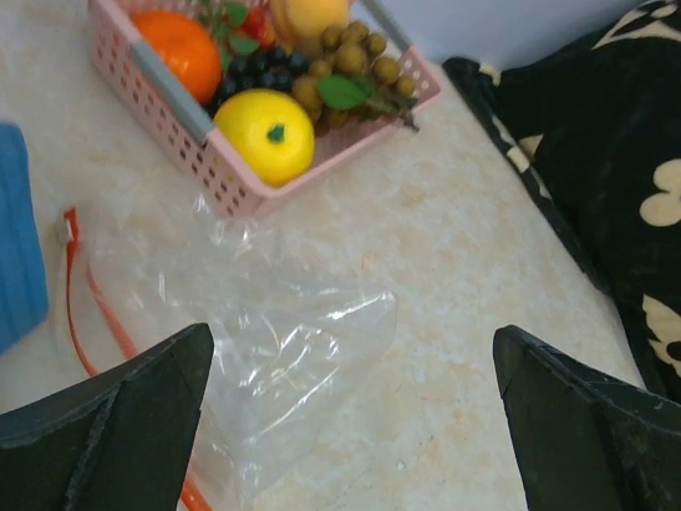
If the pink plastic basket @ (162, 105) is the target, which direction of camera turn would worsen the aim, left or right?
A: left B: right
B

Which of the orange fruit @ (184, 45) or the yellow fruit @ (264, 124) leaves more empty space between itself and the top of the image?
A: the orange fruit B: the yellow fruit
B

